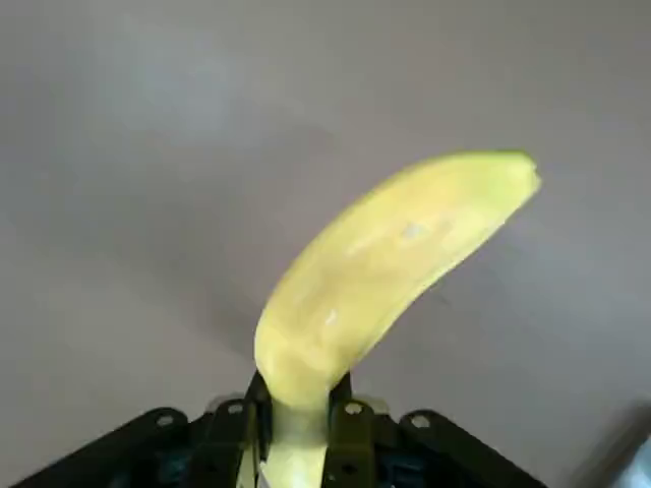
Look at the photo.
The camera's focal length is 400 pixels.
> Depth of the banana at 392,264 from the viewer?
~118mm.
> What's the range from the camera to point 523,273?
~262mm.
> How far into the scene is point 77,326, counting from the camera?
~275mm.
> Tell me if point 326,340 is nearer to the camera than 49mm.
Nope.
> Give the depth of point 66,332 relative to the camera.
~276mm.
> What's the camera's distance to point 1,200?
~262mm.
